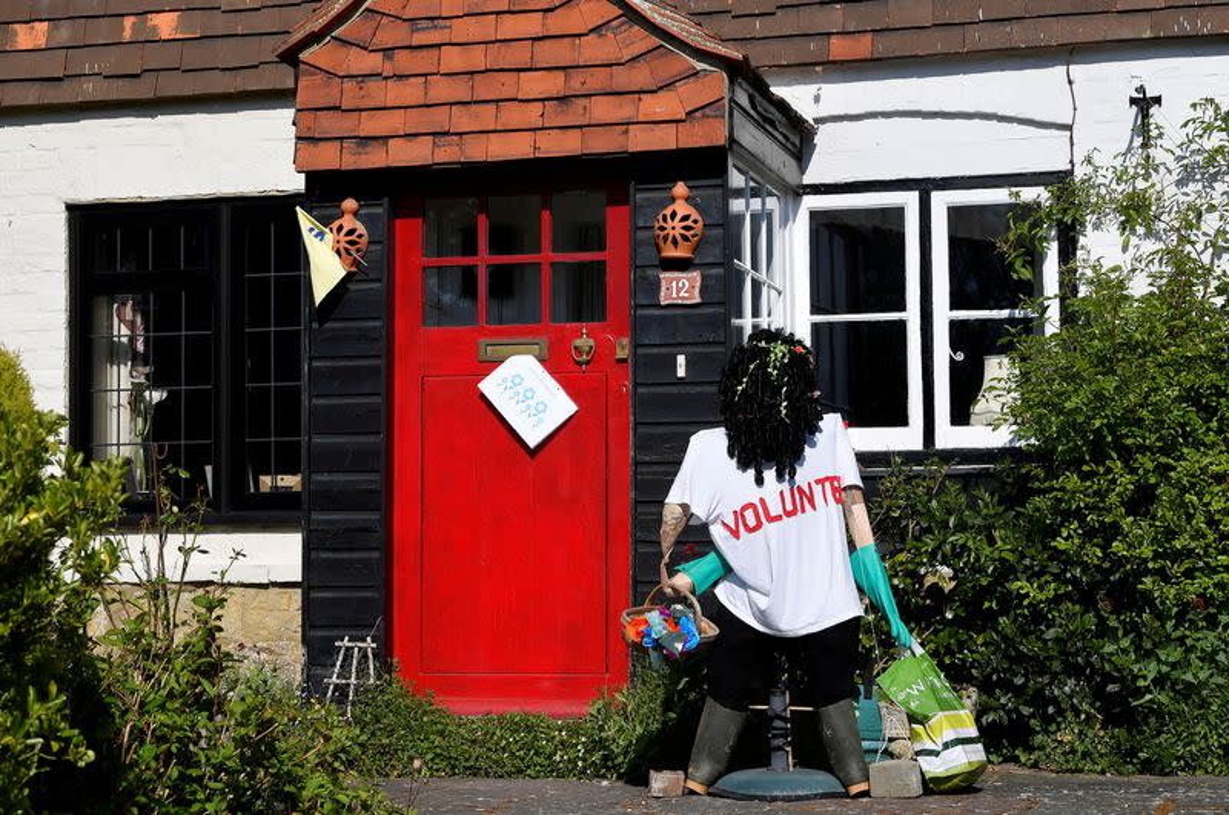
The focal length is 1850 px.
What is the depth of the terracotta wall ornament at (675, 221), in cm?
856.2
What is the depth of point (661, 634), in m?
7.30
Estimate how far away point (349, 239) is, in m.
8.96
